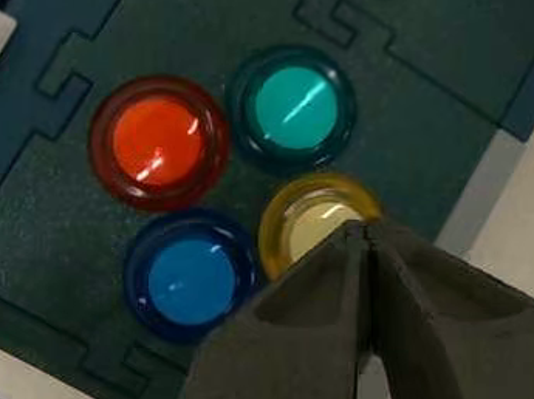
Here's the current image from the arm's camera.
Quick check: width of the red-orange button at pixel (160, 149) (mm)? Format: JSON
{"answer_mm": 32}
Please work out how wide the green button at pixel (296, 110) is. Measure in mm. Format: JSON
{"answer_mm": 20}
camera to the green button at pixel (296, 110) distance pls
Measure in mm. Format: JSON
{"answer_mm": 161}
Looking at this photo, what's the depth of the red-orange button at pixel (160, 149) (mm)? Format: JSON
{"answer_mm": 155}
